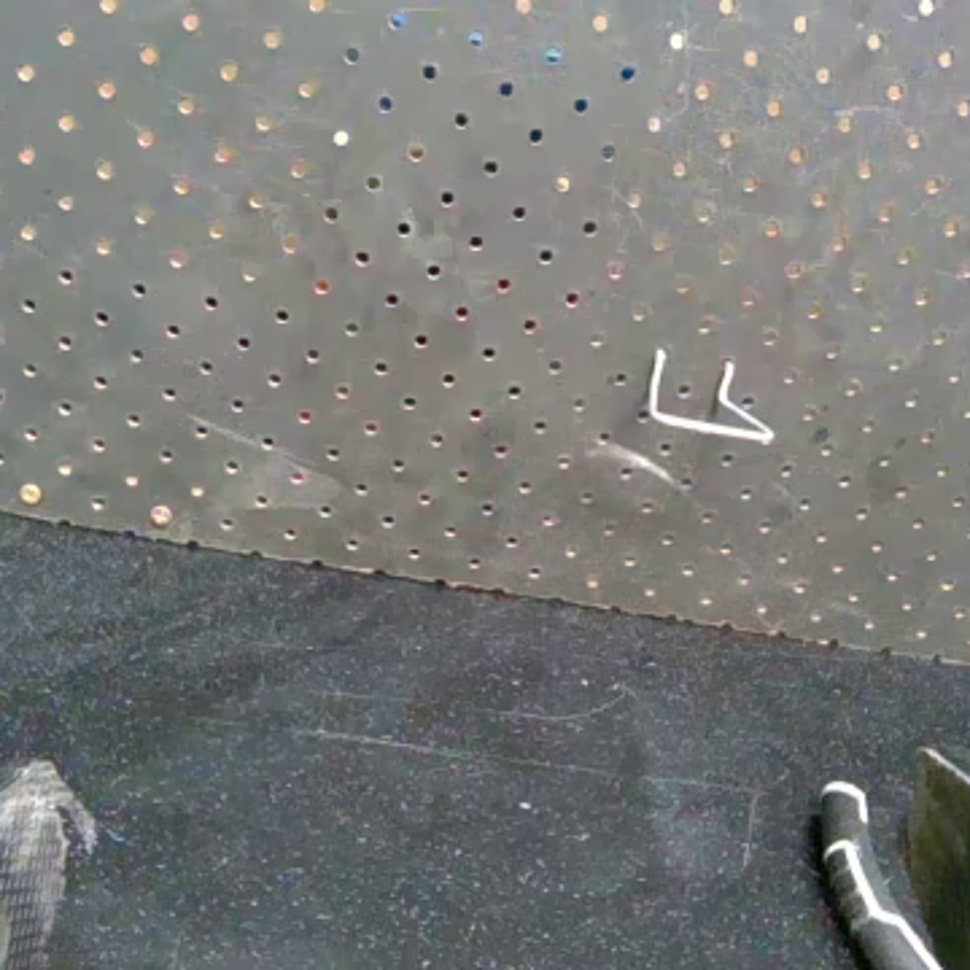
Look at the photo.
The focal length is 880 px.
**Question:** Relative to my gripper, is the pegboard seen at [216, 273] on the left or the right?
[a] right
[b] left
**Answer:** b

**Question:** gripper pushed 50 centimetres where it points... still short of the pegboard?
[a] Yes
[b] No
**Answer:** b

